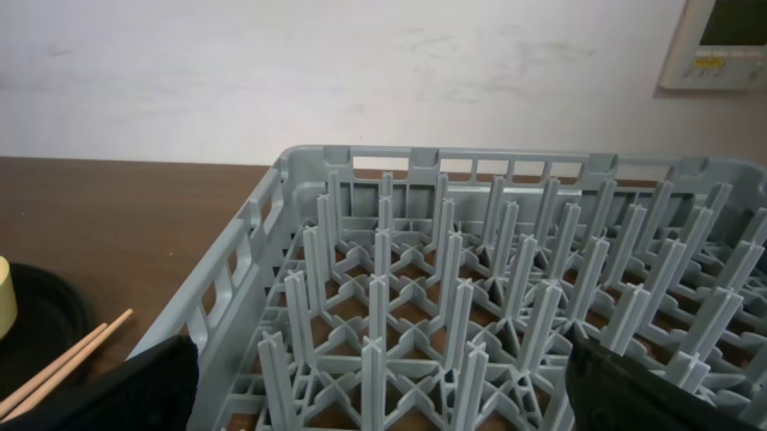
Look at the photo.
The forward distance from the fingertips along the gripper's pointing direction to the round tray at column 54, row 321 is 18 cm.
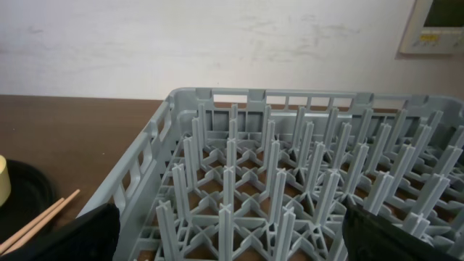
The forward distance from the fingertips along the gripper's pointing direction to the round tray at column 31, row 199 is 17 cm.
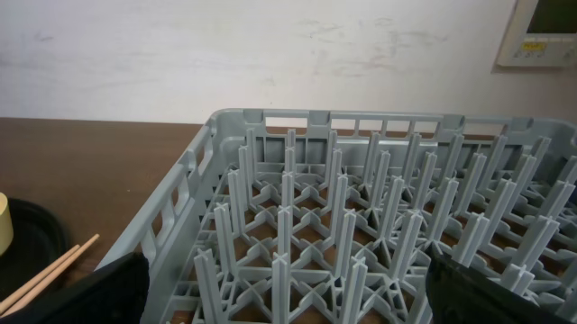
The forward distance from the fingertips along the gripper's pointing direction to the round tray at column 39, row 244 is 18 cm.
